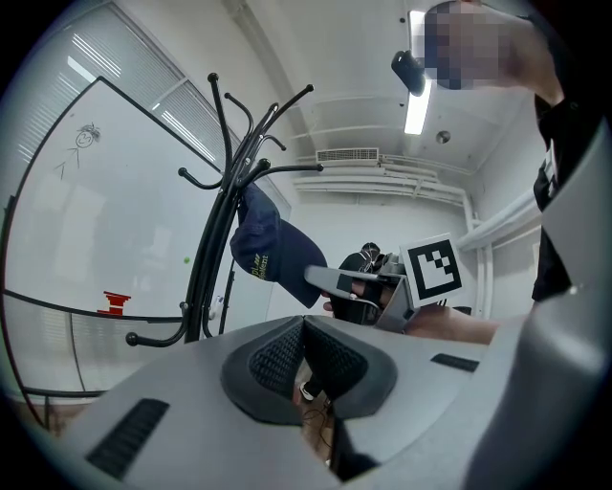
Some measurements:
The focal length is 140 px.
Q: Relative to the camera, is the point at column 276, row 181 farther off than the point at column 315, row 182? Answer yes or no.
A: no
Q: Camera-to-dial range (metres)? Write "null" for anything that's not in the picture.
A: null
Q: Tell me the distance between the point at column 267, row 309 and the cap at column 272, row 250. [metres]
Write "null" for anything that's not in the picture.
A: 2.24
